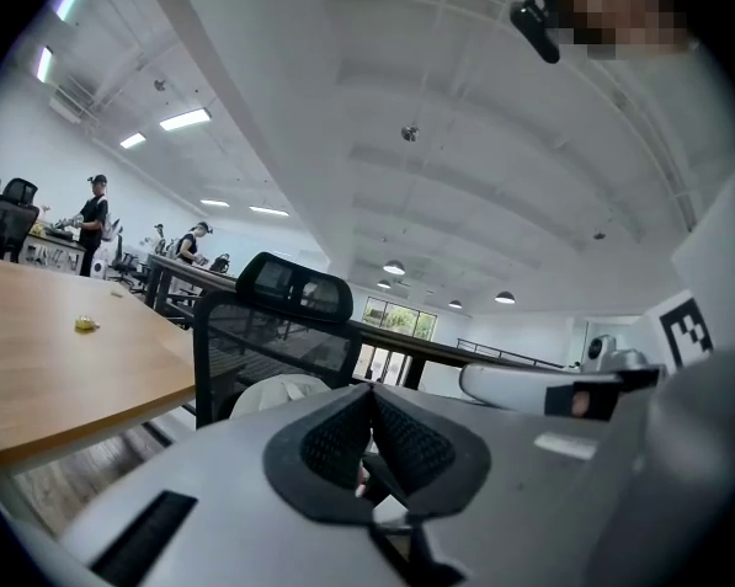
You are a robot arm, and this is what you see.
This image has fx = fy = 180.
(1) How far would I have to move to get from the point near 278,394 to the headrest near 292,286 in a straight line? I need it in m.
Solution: Looks like 0.32 m.
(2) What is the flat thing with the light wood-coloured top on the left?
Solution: It is a table.
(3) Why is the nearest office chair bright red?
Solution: The nearest office chair is actually black, with a mesh back.
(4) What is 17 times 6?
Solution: It's 102.
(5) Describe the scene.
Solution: This is a wide-angle view of a bright, white-walled workspace with a high ceiling and hanging lamps. A black mesh chair stands beside a wooden table in front of the gripper, with a railing behind it. People in dark clothes and caps are working in the background on the left.
